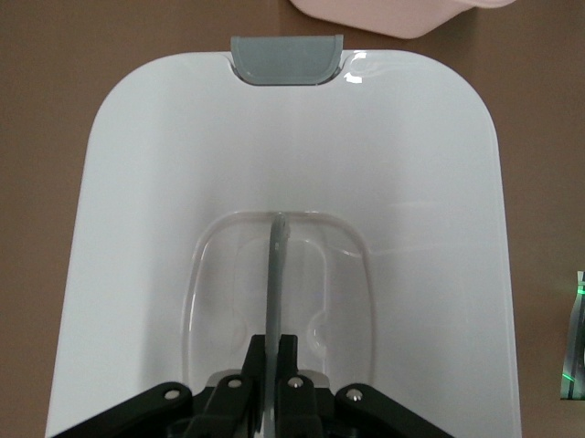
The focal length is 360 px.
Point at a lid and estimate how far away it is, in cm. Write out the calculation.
Location: (145, 229)
Edge pixels: (73, 243), (508, 244)
Apparent span = √((508 - 73)² + (244 - 243)²) = 435 px
Physical span ≈ 21.6 cm
Distance from the camera = focal length × physical span / apparent span = 360 × 21.6 / 435 = 17.9 cm
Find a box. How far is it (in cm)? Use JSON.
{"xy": [393, 14], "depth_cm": 36.2}
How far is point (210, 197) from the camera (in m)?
0.200
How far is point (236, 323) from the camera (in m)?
0.192
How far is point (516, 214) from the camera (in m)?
0.477
